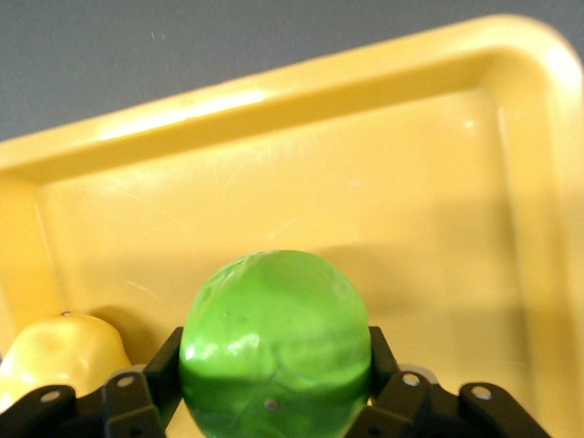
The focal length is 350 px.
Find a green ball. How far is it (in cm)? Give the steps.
Location: (275, 362)
Opposite edges: (181, 344), (370, 344)
Span in pixels = 370 - 181 = 189 px
Physical span ≈ 6.8 cm
Depth = focal length × physical span / span in pixels = 350 × 6.8 / 189 = 12.6 cm
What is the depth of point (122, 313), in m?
0.228
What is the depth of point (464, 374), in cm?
19.5
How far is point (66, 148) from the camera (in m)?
0.182
